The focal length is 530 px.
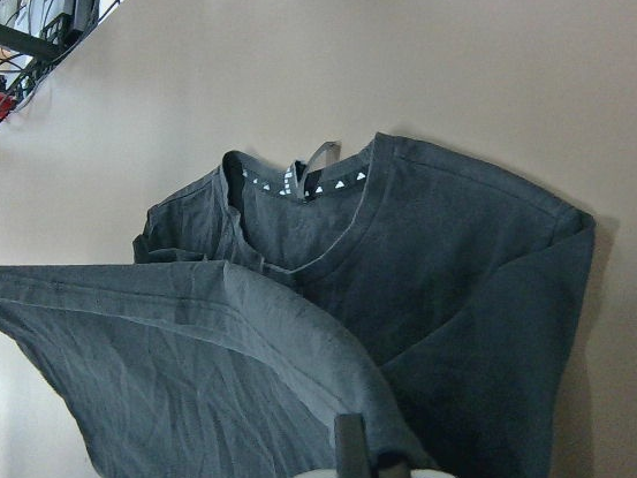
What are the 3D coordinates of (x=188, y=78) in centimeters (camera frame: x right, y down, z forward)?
(-16.1, -19.8, 66.6)

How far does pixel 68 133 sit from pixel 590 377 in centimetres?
92.5

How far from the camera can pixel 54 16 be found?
1.084 m

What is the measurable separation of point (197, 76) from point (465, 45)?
0.389 meters

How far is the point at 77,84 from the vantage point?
3.126ft

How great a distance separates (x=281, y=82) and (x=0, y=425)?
2.865 feet

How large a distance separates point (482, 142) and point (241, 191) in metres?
0.247

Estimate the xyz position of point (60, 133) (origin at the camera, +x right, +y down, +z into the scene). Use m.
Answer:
(-0.470, -0.193, 0.980)

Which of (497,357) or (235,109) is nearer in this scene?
(497,357)

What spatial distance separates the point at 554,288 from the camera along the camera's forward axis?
28.0 cm

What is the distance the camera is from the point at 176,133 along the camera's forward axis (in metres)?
0.656

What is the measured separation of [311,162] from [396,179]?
4.17 inches

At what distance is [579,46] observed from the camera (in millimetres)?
297

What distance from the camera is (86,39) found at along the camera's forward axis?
0.966m

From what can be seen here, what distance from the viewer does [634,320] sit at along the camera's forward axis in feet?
0.850

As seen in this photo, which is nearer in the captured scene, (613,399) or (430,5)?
(613,399)

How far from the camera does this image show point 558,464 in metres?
0.274

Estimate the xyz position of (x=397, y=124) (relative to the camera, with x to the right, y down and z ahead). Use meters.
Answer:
(0.058, -0.083, 0.387)

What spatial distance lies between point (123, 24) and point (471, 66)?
0.683m

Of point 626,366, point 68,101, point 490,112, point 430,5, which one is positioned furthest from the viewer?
point 68,101

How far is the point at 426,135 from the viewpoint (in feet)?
1.206

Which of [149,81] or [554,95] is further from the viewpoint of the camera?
[149,81]

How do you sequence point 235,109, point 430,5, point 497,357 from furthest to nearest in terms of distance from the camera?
point 235,109
point 430,5
point 497,357
